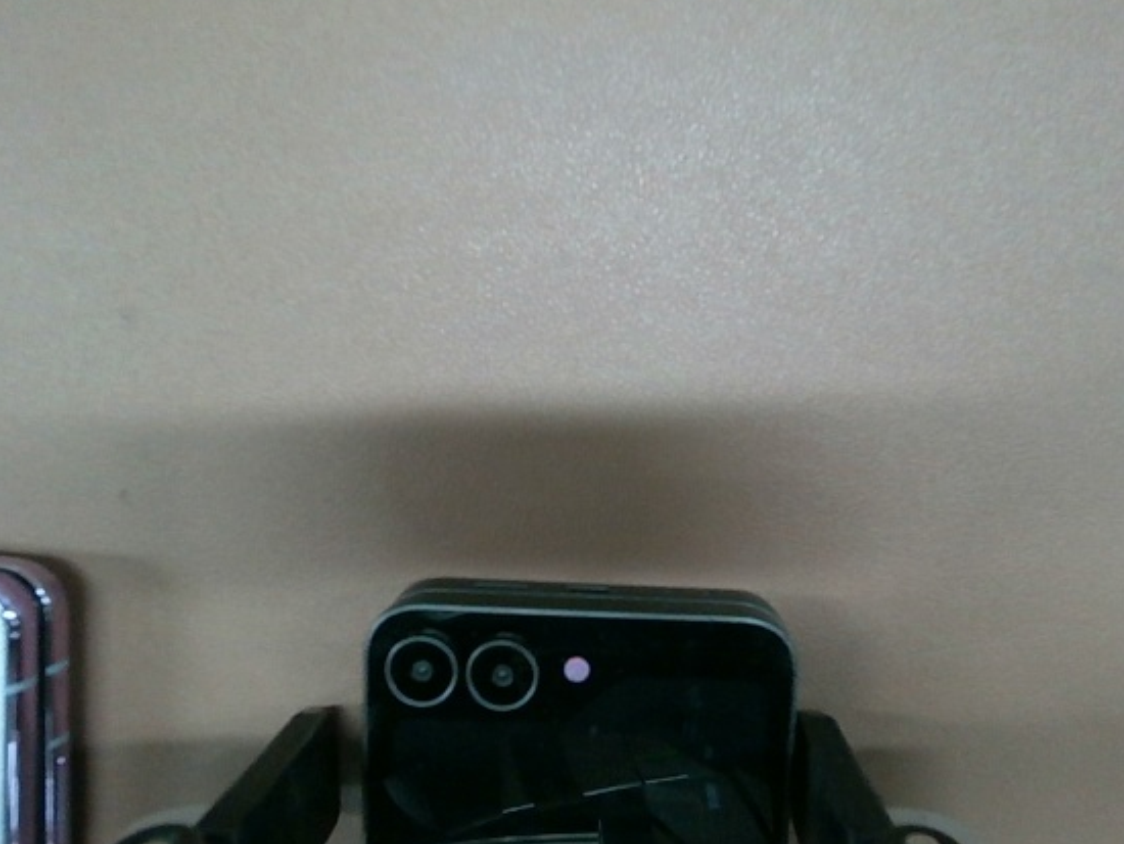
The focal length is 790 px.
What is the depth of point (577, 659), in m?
0.126
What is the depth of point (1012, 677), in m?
0.143
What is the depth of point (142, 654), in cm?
14.4
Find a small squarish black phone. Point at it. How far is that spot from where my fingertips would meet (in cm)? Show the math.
Where the fingertips would meet: pixel (565, 735), depth ≈ 16.4 cm
Small squarish black phone: pixel (579, 744), depth ≈ 12.8 cm
Ahead = object depth - fingertip depth = 12.8 - 16.4 = -3.6 cm
Right of the fingertips ≈ 0.5 cm
Down from the fingertips ≈ -1.2 cm
Straight-line distance = √(ahead² + right² + down²) = √((-3.6)² + 0.5² + (-1.2)²) = 3.8 cm
